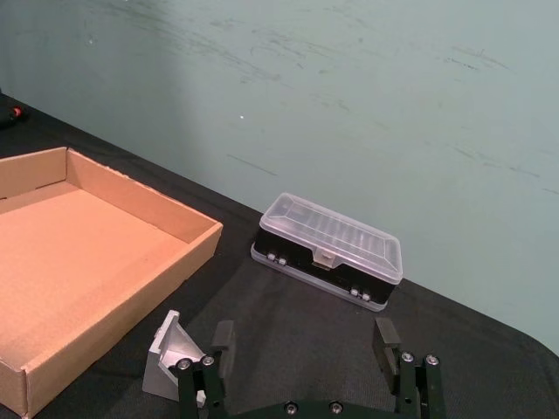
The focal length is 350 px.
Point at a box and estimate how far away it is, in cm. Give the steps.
Location: (309, 242)
Edge pixels: (260, 221), (399, 280)
Size in the image = sqrt((399 - 260)^2 + (280 - 221)^2) = 151 px
True size: about 15.0 cm
Depth = focal length * true size / size in the image = 350 * 15.0 / 151 = 34.8 cm
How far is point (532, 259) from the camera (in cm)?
61.5
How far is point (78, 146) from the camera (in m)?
0.466
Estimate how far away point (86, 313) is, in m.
0.249
